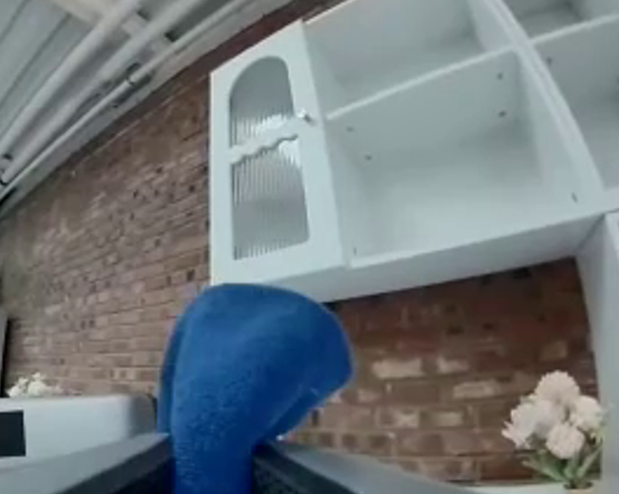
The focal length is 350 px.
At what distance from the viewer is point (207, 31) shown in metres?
1.46

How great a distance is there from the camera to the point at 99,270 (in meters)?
1.50

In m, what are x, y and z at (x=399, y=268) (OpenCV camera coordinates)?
(0.163, 0.037, 0.651)

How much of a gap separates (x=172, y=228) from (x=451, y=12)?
118.5 cm

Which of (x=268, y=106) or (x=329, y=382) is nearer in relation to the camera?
(x=329, y=382)

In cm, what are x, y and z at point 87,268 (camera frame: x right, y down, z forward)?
(-110.8, 10.6, 154.8)

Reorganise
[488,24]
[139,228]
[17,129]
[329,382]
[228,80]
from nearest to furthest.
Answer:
[329,382]
[488,24]
[228,80]
[139,228]
[17,129]

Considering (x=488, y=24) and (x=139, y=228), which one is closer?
(x=488, y=24)

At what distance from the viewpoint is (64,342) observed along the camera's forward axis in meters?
1.48

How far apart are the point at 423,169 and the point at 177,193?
97.3cm

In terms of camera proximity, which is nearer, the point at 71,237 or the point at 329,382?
the point at 329,382

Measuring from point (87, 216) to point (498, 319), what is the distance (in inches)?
74.45

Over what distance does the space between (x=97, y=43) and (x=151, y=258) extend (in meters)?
1.06

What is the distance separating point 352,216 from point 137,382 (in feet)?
3.45

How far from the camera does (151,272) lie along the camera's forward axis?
133.0 centimetres

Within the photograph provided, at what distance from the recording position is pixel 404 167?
35.44 inches

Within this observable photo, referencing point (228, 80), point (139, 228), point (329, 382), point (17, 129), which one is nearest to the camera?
point (329, 382)

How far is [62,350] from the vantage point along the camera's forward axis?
4.822ft

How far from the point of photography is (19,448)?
94 mm

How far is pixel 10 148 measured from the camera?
191.5cm

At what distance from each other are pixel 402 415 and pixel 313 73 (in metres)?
0.81

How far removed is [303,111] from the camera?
0.74 metres

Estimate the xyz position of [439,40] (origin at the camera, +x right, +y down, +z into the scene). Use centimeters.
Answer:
(37.4, -55.1, 90.4)
